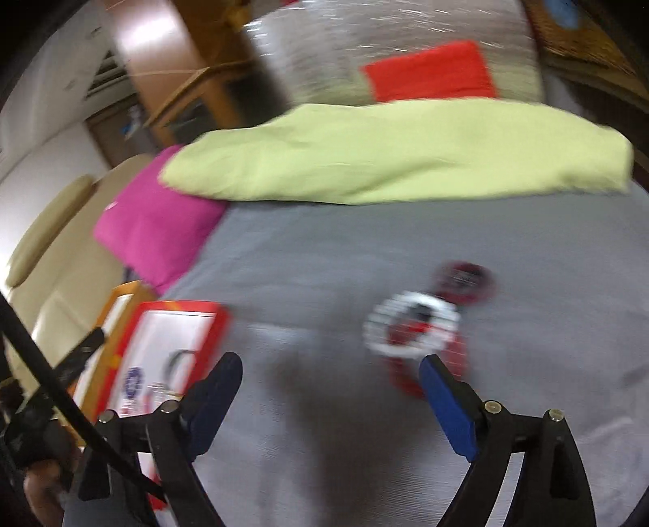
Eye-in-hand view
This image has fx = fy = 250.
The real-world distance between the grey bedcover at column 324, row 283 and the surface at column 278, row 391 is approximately 12.5 cm.
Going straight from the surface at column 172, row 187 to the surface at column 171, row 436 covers 54.0 cm.
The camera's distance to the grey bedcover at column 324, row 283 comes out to 27.5 cm.
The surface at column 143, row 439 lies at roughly 5.2 cm from the camera.
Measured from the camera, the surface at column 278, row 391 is 20.4 cm away.
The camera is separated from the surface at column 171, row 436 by 5.3 cm.
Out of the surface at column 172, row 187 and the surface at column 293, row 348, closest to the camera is the surface at column 293, row 348.
